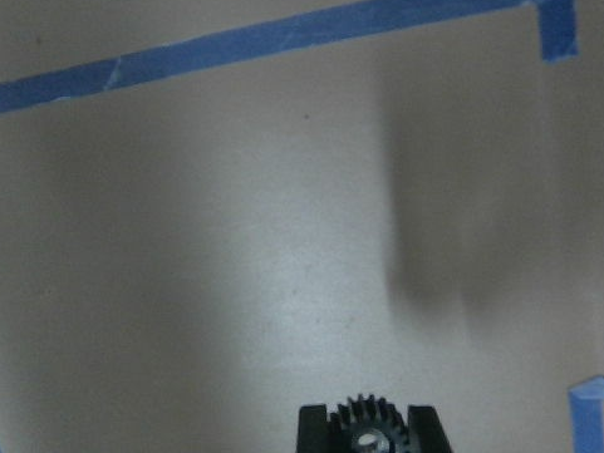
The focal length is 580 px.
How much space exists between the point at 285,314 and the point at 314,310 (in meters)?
0.011

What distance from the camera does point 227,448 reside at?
0.226 metres

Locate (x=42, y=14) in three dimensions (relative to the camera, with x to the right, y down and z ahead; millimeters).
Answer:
(-87, -71, 199)

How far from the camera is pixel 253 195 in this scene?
0.648 ft

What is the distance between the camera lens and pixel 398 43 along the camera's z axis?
174mm

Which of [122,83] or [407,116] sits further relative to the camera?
[122,83]

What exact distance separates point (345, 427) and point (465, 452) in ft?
0.266

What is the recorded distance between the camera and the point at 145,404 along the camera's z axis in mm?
230

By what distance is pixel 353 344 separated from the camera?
0.663 ft

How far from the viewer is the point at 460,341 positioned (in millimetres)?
193

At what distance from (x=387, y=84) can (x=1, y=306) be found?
0.173 m

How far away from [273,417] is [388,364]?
1.96 inches

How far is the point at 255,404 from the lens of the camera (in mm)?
218

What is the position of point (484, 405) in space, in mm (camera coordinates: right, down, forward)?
(62, 61, 196)

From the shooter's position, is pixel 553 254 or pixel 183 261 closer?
pixel 553 254

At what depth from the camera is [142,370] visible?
226 mm

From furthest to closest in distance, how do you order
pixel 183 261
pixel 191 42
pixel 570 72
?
pixel 183 261
pixel 191 42
pixel 570 72

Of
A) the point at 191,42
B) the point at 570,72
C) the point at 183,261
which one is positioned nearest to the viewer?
the point at 570,72

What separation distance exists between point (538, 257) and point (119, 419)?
17.0cm

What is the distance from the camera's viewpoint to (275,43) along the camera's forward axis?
0.183 metres

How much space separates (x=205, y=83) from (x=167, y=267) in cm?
6.7

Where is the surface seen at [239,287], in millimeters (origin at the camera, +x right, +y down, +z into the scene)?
(-22, 22, 207)
